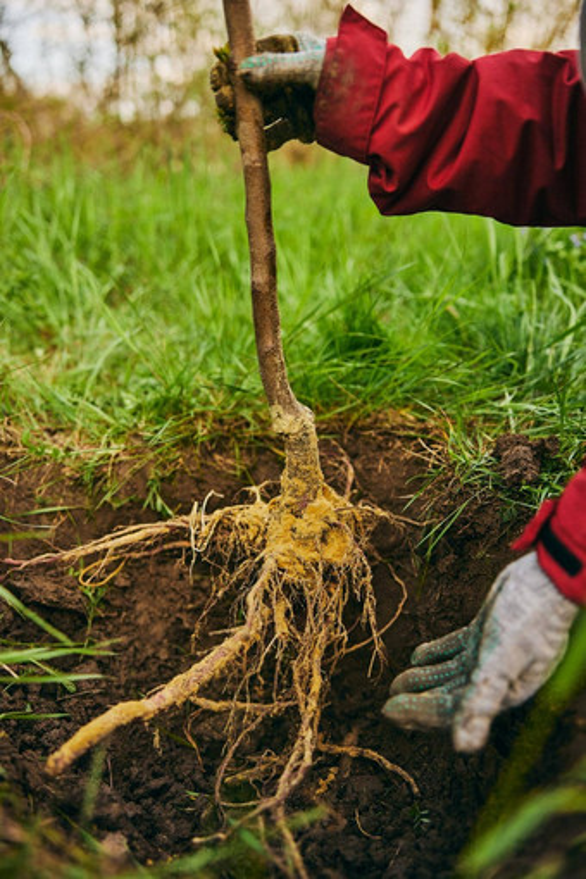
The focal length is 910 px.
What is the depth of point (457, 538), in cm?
94.7
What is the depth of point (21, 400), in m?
1.149
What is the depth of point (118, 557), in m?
0.982
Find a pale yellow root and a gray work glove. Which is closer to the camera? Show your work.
Pale yellow root: at (168, 691), depth ≈ 84.3 cm
Gray work glove: at (486, 659), depth ≈ 72.0 cm
Comparison: 72.0 < 84.3
Closer to the camera: gray work glove
